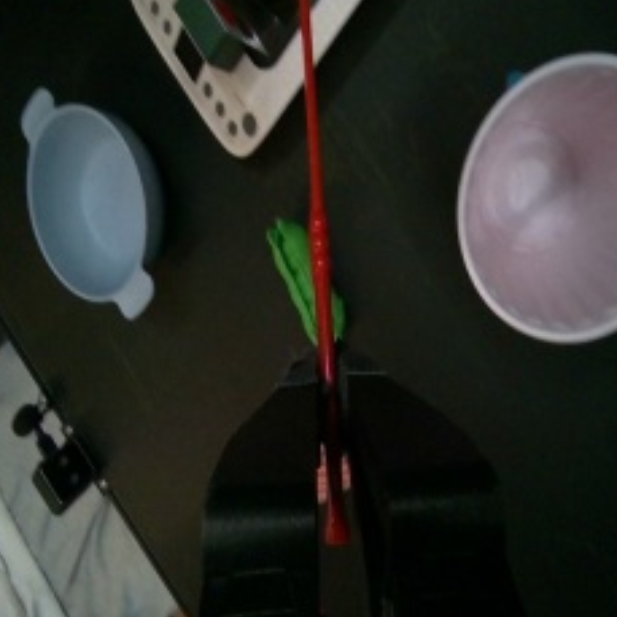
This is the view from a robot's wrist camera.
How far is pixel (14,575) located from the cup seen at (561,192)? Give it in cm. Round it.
They're about 79 centimetres apart.
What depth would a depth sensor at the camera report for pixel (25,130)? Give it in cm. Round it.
Looks like 36 centimetres.
